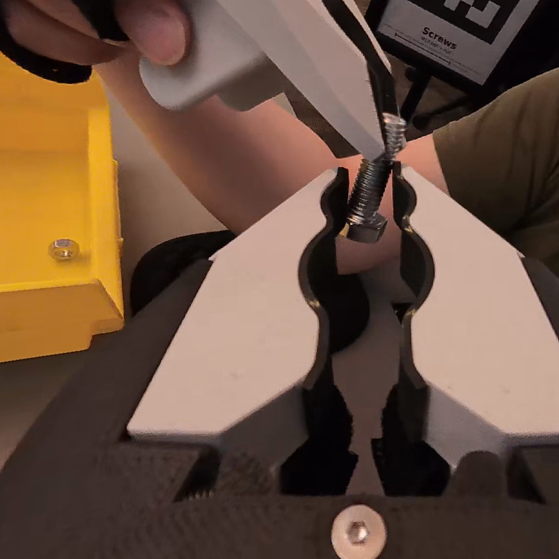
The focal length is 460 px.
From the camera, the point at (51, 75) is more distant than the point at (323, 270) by 74 millimetres.
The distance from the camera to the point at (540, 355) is 70 millimetres.
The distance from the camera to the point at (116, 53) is 178 millimetres.
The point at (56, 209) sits 405 millimetres from the camera.
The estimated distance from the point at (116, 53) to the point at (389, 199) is 240 millimetres.
